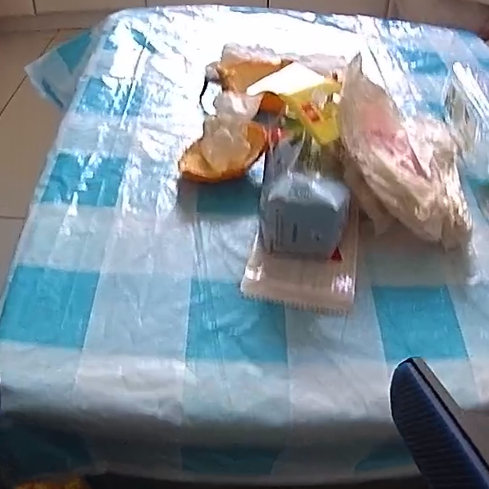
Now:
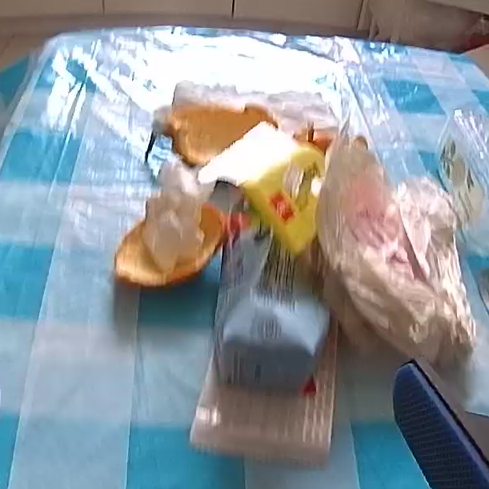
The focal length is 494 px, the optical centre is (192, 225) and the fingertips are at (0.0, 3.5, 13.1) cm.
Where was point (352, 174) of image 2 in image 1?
[366, 99]
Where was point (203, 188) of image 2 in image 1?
[249, 110]
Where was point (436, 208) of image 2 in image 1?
[439, 136]
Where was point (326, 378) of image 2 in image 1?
[350, 250]
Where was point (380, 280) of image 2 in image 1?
[389, 171]
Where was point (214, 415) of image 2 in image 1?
[259, 273]
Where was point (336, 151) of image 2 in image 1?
[352, 77]
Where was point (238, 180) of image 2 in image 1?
[276, 92]
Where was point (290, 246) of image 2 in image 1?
[317, 139]
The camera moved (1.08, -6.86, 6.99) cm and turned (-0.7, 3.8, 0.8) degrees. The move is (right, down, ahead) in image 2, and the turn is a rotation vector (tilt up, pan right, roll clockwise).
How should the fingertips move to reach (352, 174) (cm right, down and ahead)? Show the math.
In image 1: (366, 99)
Lens distortion: too large to triangulate
Depth: about 27.2 cm
Right of the camera: about 9.2 cm
Down from the camera: about -2.9 cm
Offset = (right, down, depth) - fingertips = (9.2, -2.9, 27.2) - (0.0, 3.5, 13.1) = (9.2, -6.4, 14.1) cm
Between the fingers? no
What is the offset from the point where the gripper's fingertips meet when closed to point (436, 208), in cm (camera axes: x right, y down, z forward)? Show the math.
In image 1: (439, 136)
Lens distortion: too large to triangulate
Depth: about 30.7 cm
Right of the camera: about 16.6 cm
Down from the camera: about -1.1 cm
Offset = (right, down, depth) - fingertips = (16.6, -1.1, 30.7) - (0.0, 3.5, 13.1) = (16.6, -4.6, 17.6) cm
Between the fingers? no
